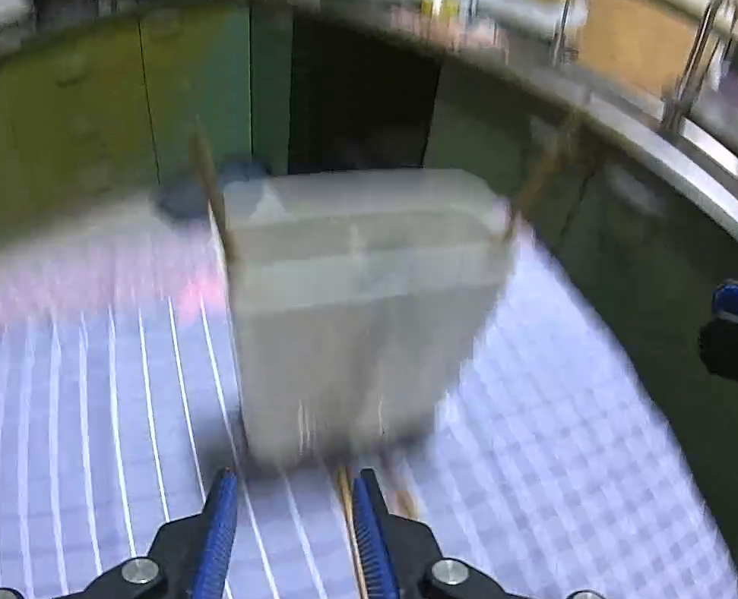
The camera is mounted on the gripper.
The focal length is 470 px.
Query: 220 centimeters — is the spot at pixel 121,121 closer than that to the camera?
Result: yes
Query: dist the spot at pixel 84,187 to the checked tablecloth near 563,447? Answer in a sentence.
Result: The checked tablecloth near 563,447 lies at a distance from the spot at pixel 84,187 of about 170.0 centimeters.
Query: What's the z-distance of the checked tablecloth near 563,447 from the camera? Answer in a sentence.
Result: The camera sees the checked tablecloth near 563,447 at a depth of 33.3 centimeters.
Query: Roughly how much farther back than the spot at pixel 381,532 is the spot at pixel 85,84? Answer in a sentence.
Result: The extra depth of the spot at pixel 85,84 over the spot at pixel 381,532 is 111.4 centimeters.
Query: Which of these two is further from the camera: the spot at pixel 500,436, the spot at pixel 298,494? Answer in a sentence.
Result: Of the spot at pixel 500,436 and the spot at pixel 298,494, the more remote from the camera is the spot at pixel 500,436.
